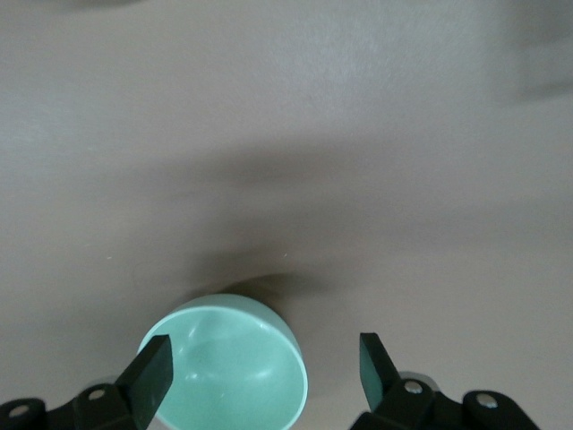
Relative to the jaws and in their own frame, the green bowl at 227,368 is 4.4 centimeters left, 9.7 centimeters down and 14.3 centimeters forward.
